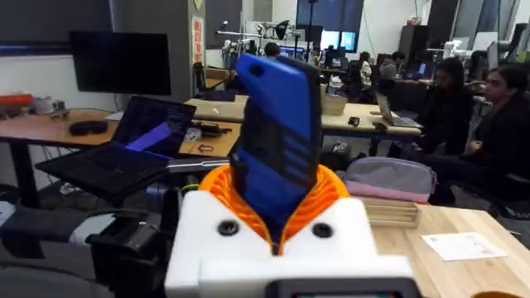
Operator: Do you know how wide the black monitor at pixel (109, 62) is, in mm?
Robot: 323
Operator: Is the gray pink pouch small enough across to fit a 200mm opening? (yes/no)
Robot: Yes
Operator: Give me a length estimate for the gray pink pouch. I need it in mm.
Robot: 231
